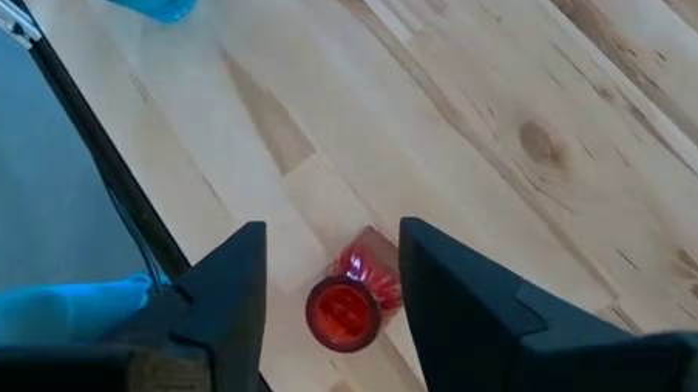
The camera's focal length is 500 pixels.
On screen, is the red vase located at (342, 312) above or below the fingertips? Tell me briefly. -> The red vase located at (342, 312) appears below the fingertips in the picture.
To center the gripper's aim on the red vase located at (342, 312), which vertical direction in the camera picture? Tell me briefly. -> Down, in the image.
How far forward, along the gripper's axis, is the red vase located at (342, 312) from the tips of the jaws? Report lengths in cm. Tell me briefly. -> Roughly 10.6 cm.
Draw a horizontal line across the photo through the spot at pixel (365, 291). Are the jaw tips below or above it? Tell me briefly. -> In the photo, the jaw tips are above the spot at pixel (365, 291).
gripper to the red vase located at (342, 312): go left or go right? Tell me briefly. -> Right, I think.
